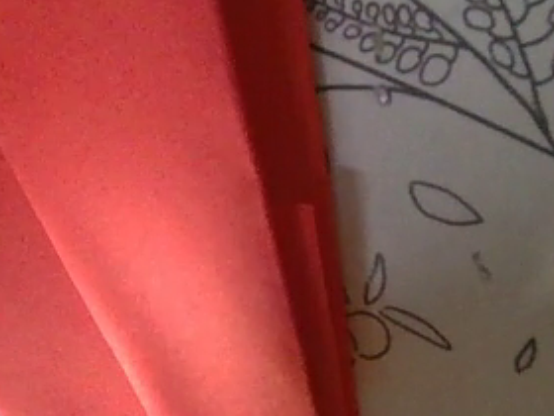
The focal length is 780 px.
Q: How far does the surface at (244,113) sit from the surface at (523,34)?
A: 2.5 cm
Q: Quick sanity check: the surface at (471,66) more than 9 cm out from the camera?
A: No
Q: How far is the surface at (159,111) from me, looking through this camera?
A: 7.6 cm
